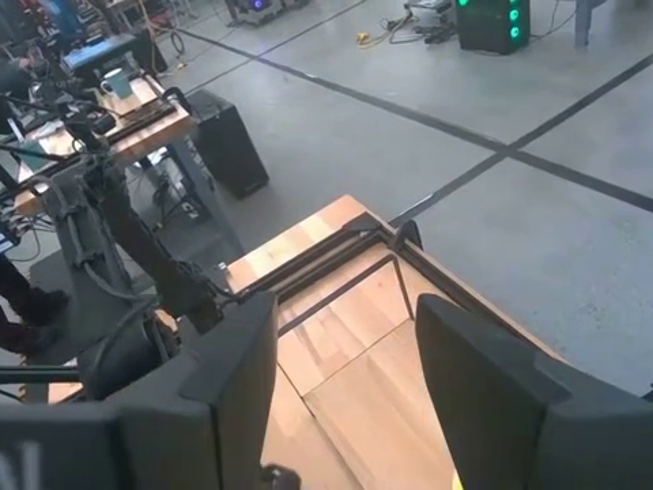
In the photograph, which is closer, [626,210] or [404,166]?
[626,210]

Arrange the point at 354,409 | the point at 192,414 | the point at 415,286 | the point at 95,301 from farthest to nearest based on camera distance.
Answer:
the point at 415,286, the point at 354,409, the point at 95,301, the point at 192,414

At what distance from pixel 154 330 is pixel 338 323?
0.422m

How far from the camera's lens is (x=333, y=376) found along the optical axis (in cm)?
70.6

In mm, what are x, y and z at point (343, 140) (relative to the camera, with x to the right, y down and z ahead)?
(122, -765, 3248)

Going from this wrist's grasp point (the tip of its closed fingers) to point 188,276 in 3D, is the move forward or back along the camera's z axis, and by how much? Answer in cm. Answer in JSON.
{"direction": "forward", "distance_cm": 56.6}

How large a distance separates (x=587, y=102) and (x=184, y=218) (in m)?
2.578

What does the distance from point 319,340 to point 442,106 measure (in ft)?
9.319

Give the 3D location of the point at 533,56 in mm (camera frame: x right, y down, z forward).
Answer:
(1559, -1417, 3345)

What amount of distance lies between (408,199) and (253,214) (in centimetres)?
100.3

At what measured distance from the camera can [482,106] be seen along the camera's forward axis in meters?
3.035

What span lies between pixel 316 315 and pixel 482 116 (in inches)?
100.89

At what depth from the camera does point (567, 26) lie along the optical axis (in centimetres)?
355.6

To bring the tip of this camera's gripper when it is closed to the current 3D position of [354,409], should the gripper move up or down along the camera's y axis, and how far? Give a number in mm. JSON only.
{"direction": "down", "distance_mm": 225}

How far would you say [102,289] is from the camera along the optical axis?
426 millimetres

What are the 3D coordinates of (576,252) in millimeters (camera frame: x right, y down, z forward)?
(1044, 32, 1872)

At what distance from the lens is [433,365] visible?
0.096 m

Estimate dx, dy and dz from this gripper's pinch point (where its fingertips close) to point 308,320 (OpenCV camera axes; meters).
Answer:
(-0.041, 0.121, 0.705)

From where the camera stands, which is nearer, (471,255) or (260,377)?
(260,377)

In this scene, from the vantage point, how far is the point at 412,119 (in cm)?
318.5

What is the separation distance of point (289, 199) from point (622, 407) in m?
2.819

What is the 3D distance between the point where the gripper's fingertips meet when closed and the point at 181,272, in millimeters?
597

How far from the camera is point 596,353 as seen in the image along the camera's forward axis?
5.013ft

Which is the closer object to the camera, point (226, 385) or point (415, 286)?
point (226, 385)

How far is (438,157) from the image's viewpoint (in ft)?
8.826

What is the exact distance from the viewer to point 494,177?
7.926 ft

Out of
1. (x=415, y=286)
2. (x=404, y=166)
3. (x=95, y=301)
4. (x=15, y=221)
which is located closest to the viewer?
(x=95, y=301)
